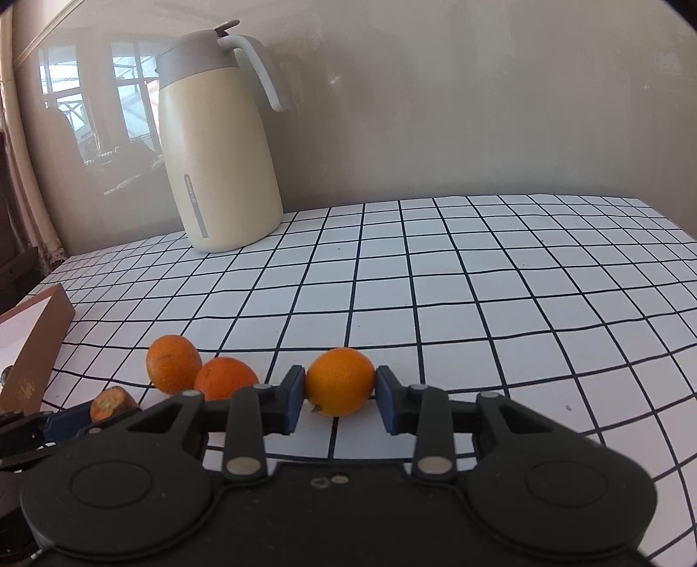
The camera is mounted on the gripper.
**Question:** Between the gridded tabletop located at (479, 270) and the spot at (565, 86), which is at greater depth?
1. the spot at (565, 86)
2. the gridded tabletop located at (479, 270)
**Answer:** 1

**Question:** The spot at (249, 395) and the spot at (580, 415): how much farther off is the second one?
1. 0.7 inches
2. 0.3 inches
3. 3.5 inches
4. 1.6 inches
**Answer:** 4

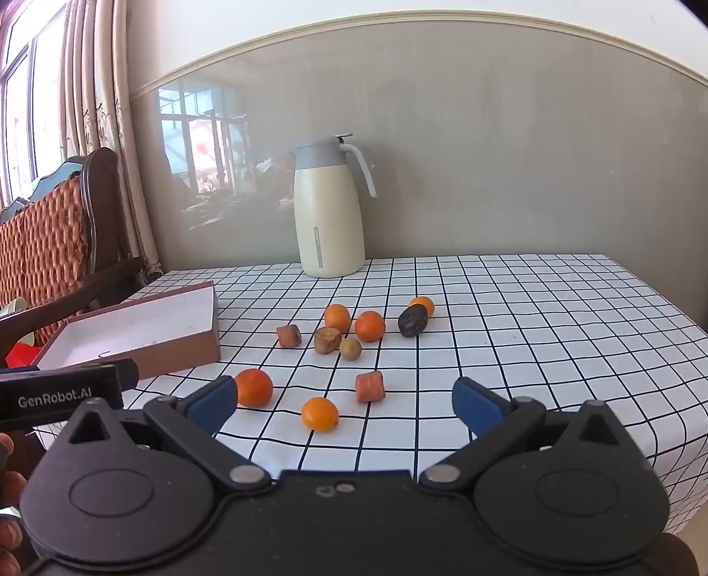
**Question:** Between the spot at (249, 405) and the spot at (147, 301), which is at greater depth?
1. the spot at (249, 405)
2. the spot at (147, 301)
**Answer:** 2

